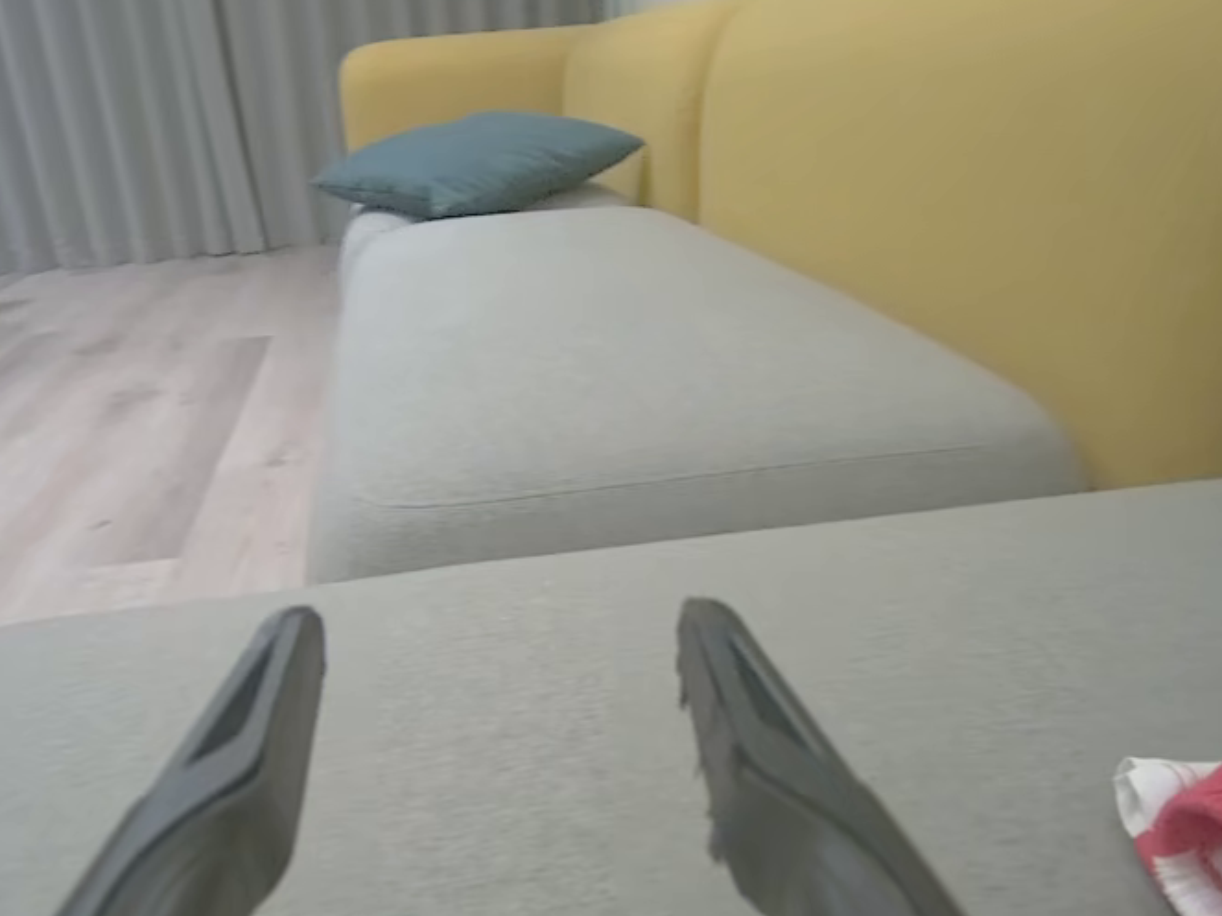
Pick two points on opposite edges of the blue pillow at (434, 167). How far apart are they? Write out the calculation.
Real size ≈ 64.9 cm
Edges: (315, 180), (642, 147)
Size in pixels = √((642 - 315)² + (180 - 147)²) = 329 px
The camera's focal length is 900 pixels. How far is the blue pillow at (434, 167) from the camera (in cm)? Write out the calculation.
Depth = focal length × real size / size in pixels = 900 × 64.9 / 329 = 177.5 cm
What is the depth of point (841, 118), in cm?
102.2
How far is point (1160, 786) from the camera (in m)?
0.236
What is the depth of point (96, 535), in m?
1.356
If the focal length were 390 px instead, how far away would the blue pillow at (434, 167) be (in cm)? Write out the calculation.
Depth = focal length × real size / size in pixels = 390 × 64.9 / 329 = 76.9 cm
